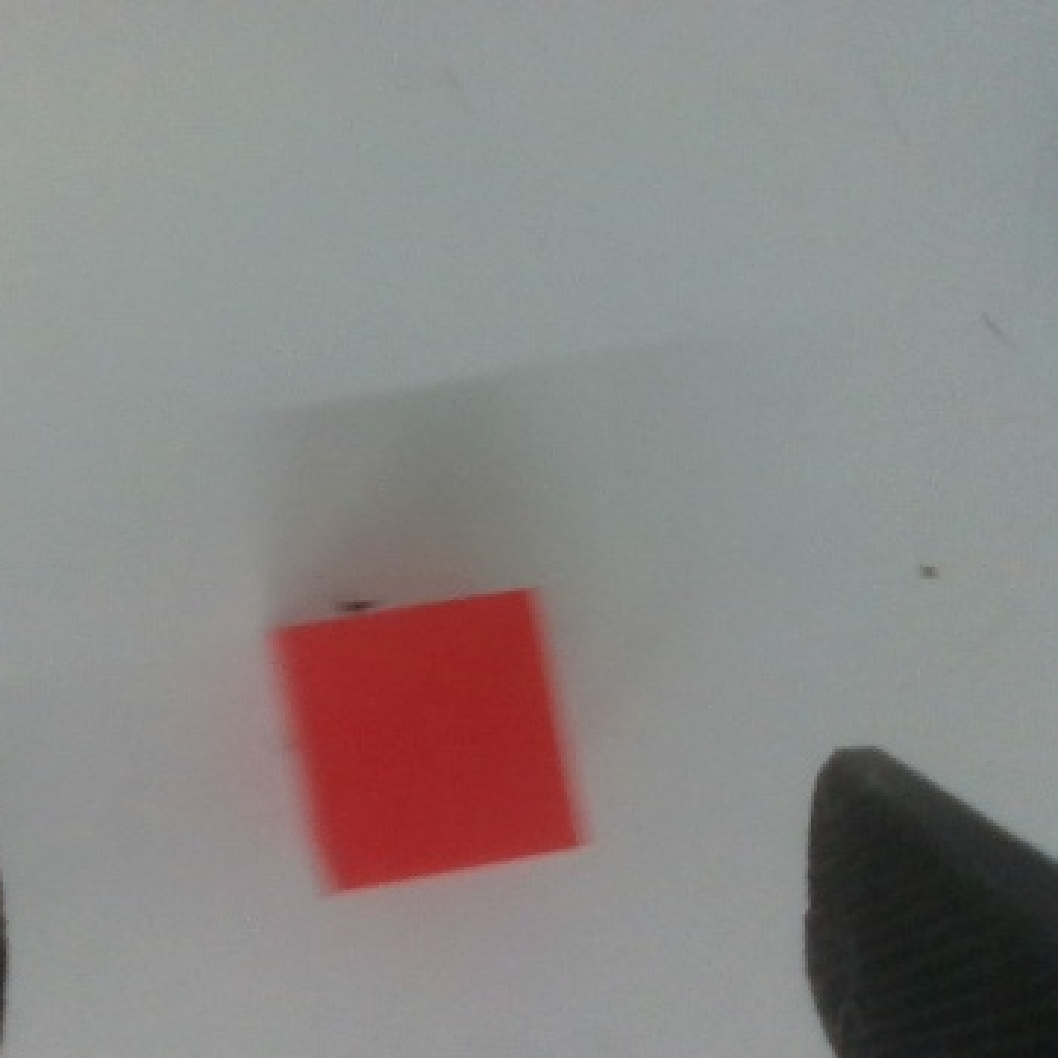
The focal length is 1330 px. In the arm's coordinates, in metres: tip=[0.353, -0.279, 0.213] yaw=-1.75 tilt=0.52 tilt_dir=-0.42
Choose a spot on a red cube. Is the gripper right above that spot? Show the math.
Red cube: at (421, 703)
Going straight down, the gripper lands at: (325, 774)
Offset right in the picture: about 0.018 m
Offset up in the picture: about 0.011 m
Picture right, in the arm's axes = (cos(yaw), sin(yaw)) = (cos(-1.75), sin(-1.75)) = (-0.178, -0.984)
Picture up, in the arm's axes = (-sin(yaw), cos(yaw)) = (0.984, -0.178)
Move = offset right * picture right + offset up * picture up = 0.018 * (-0.178, -0.984) + 0.011 * (0.984, -0.178) = (0.008, -0.020) m
Target = tip + move = (0.353, -0.279) + (0.008, -0.020) = (0.361, -0.299) m
Length of the move = sqrt(0.008^2 + (-0.020)^2) = 0.022 m
Lined up (within 0.02 m)? 0.022 >= 0.02, so no
